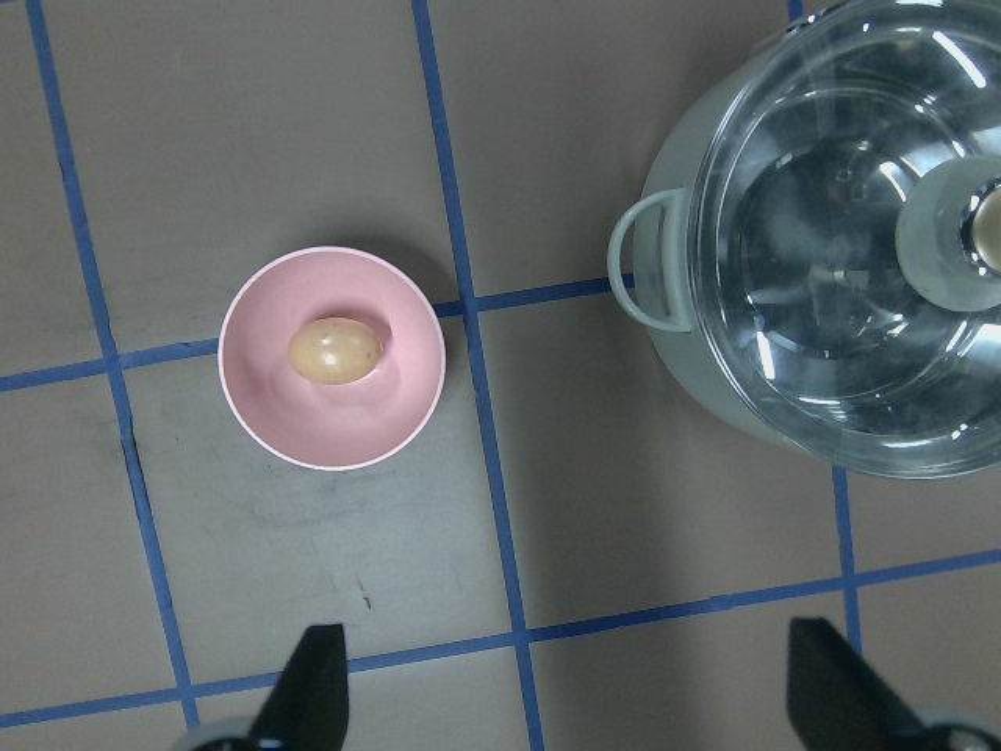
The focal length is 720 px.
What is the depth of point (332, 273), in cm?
45.6
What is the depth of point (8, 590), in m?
0.500
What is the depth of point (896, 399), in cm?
41.8
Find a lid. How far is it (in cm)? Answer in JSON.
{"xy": [846, 233], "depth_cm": 45.3}
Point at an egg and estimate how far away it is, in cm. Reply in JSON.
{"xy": [335, 351], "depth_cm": 43.8}
